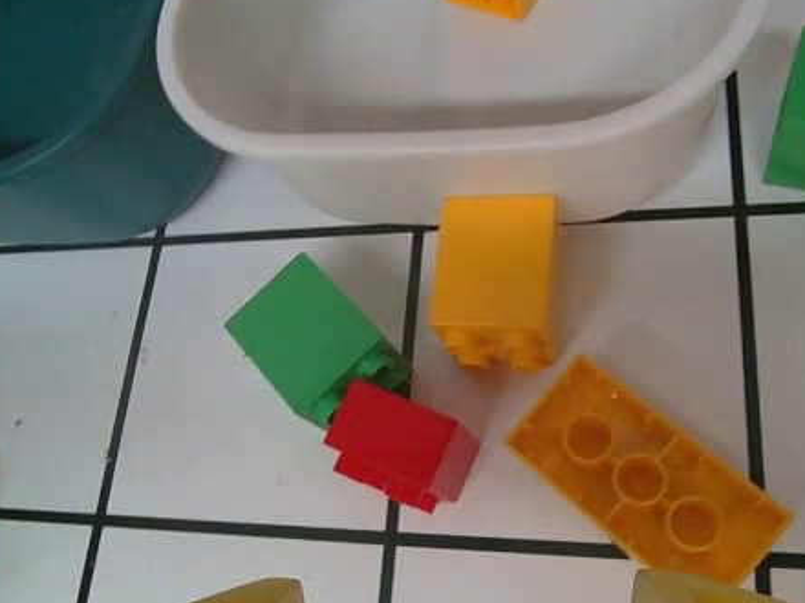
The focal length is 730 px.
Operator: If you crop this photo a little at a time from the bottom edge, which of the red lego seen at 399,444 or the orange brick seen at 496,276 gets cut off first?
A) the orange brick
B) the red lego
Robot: B) the red lego
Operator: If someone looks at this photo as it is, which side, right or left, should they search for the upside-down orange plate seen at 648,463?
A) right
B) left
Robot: A) right
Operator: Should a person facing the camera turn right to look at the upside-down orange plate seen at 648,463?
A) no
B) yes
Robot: A) no
